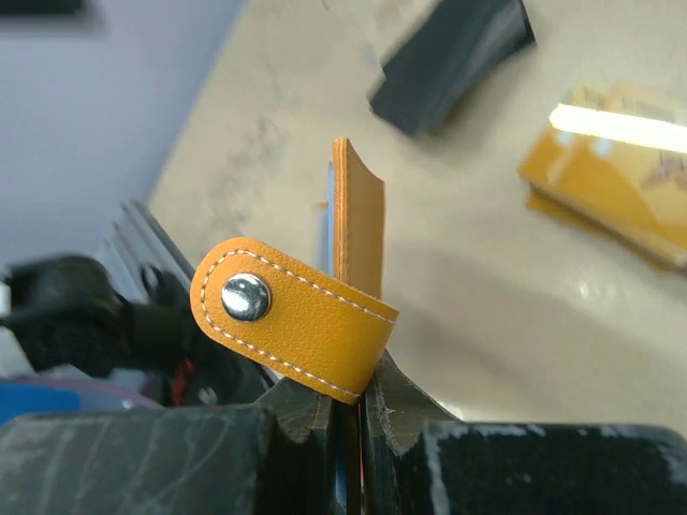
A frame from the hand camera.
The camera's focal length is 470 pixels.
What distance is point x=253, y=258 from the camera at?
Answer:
Looks like 9.0 cm.
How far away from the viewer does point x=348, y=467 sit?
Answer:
It's about 9.2 cm away.
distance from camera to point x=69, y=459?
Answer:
Depth: 3.1 cm.
